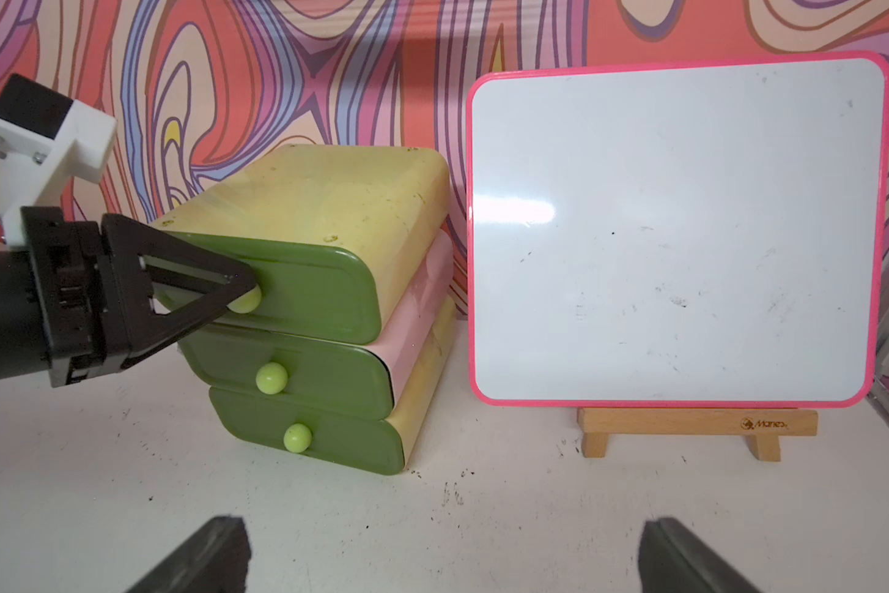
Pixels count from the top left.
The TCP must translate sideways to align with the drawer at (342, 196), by 87 mm to the left.
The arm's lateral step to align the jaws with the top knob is 143 mm to the left.
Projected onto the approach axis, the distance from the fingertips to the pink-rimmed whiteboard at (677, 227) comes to 291 mm.
